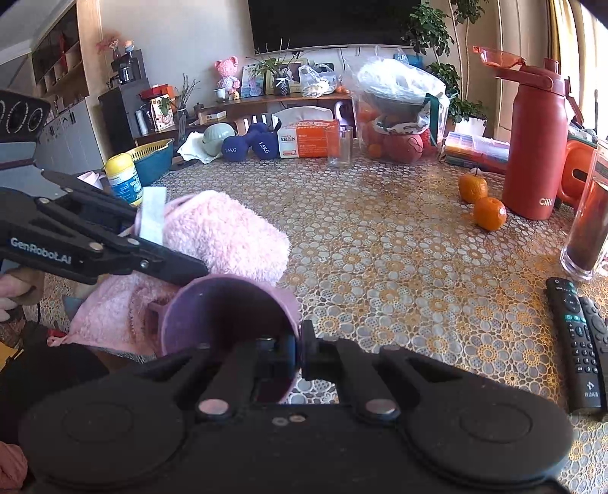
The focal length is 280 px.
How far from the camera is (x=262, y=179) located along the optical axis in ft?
1.71

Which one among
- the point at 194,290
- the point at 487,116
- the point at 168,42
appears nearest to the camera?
the point at 194,290

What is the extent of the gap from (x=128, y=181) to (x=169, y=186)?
10.9 centimetres

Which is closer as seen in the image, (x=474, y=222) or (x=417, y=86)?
(x=474, y=222)

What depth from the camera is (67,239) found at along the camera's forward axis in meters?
0.10

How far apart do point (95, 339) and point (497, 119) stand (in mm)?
1938

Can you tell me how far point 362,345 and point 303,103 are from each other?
1934mm

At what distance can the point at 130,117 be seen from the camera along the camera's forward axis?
207.9 cm

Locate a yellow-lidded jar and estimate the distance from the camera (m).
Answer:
(124, 179), 0.460 m

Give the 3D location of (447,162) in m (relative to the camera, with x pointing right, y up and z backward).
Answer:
(0.321, 0.208, -0.522)

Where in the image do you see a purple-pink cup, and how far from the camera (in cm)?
[228,312], 14.8 cm

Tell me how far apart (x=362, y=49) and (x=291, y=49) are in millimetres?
499

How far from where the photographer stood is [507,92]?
3.507 ft

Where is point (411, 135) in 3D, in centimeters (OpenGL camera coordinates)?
(22.2, 24.2, -48.5)

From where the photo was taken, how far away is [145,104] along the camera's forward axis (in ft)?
6.81

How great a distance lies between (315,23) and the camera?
1413 mm

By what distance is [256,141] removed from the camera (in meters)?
0.59

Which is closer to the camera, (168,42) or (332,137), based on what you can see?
(332,137)

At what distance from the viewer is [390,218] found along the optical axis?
369mm
